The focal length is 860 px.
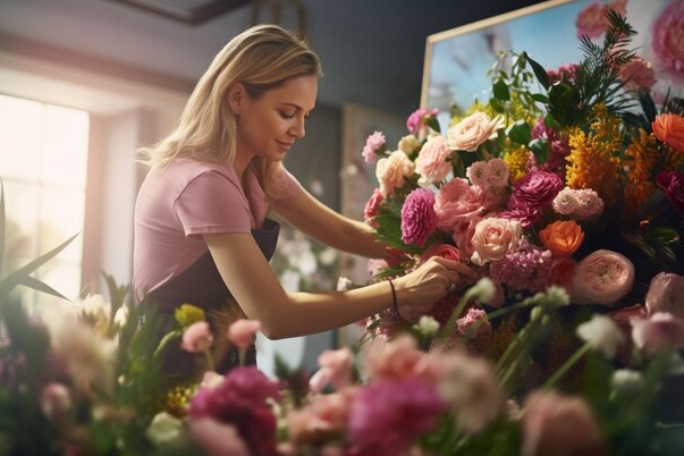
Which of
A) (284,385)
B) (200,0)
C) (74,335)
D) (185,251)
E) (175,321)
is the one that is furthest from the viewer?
(200,0)

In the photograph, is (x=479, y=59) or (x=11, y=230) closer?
(x=11, y=230)

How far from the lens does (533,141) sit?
4.07 ft

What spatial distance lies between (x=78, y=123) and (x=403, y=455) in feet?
12.3

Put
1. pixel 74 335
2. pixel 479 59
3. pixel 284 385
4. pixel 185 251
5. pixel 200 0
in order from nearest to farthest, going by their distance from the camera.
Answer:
pixel 74 335 → pixel 284 385 → pixel 185 251 → pixel 479 59 → pixel 200 0

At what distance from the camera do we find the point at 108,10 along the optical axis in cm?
354

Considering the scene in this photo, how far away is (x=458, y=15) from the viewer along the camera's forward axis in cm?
402

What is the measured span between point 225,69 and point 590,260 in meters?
0.59

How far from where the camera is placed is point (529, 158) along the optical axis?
1.22 m

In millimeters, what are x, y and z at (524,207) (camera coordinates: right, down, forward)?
(243, -28, 1146)

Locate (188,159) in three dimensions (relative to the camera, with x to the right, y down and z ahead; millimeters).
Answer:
(-224, -100, 1262)

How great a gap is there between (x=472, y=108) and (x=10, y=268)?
82 cm

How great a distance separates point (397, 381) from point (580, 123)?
0.84 m

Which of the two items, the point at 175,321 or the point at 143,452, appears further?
the point at 175,321

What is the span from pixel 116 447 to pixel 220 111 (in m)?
0.79

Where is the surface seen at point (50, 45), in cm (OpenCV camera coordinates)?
(-118, -74, 350)

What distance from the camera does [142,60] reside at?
378cm

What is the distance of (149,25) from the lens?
3690 millimetres

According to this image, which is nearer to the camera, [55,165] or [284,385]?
[284,385]

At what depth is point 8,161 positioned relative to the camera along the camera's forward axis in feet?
11.9

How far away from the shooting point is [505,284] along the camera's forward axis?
3.82 feet

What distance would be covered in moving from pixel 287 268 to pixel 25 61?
4.36ft

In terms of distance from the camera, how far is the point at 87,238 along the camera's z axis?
12.7 feet
